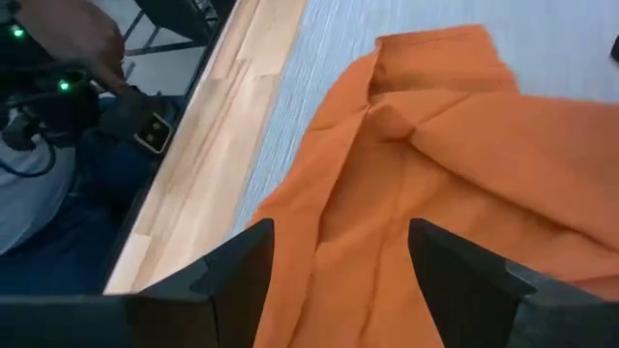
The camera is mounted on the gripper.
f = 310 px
Give me the depth of the surface at (x=429, y=316). Give it in centimeters.
Answer:
Approximately 23.5 centimeters
Camera-to-surface at (x=116, y=105) range? Give it in centimeters.
Answer:
Approximately 36.3 centimeters
Find the distance between the surface at (x=368, y=163) and the camera. Give it in centimeters.
Answer:
Approximately 30.6 centimeters
